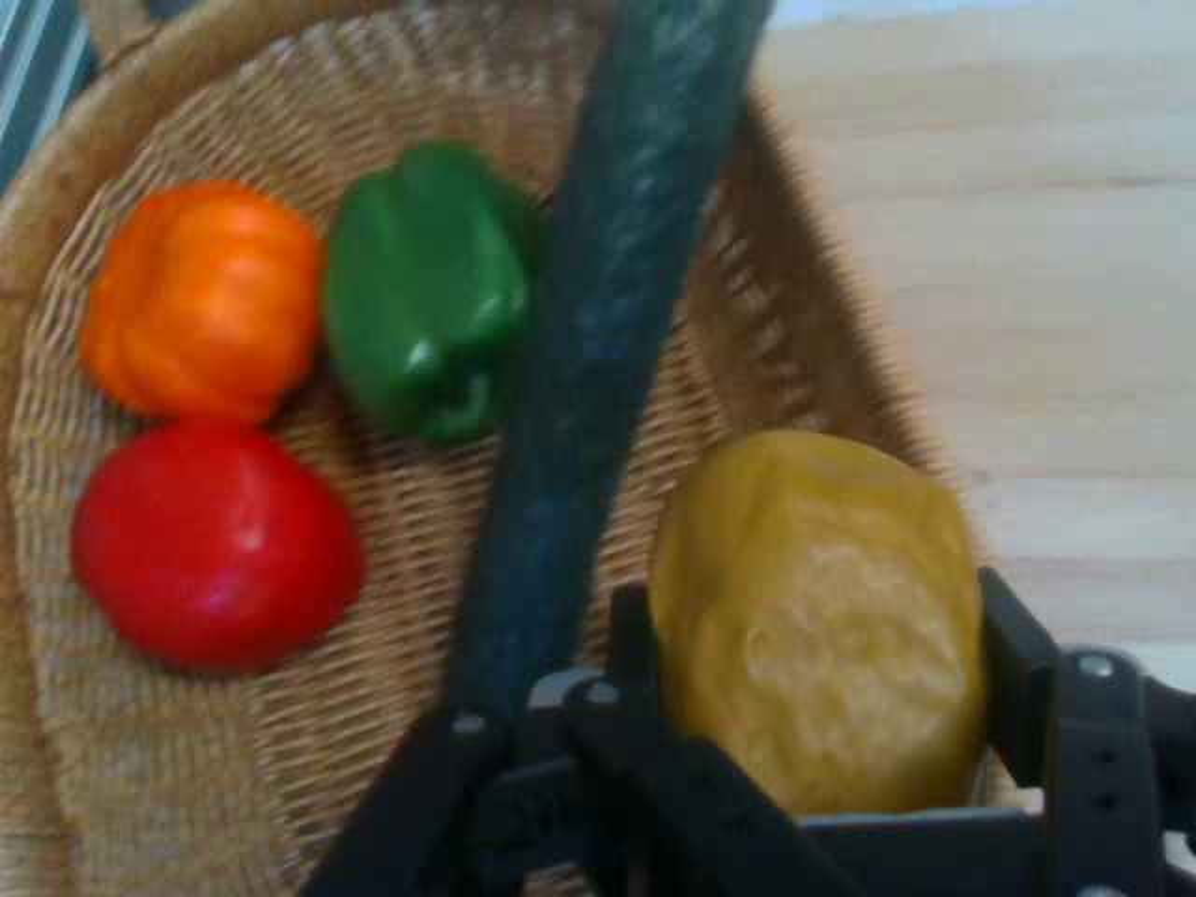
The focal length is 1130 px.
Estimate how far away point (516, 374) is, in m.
0.302
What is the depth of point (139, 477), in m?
0.317
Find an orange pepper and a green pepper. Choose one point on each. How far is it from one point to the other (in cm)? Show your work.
Orange pepper: at (202, 301), depth ≈ 33.0 cm
Green pepper: at (427, 284), depth ≈ 31.6 cm
Gap in the image plane ≈ 6.7 cm
Depth gap = 33.0 − 31.6 = 1.4 cm
Distance = √(gap in the image plane² + depth gap²) = √(6.7² + 1.4²) = 6.8 cm
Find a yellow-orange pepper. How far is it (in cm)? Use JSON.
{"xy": [821, 615], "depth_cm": 15.2}
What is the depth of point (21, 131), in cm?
41.8
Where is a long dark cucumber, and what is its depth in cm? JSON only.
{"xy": [600, 316], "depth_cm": 28.4}
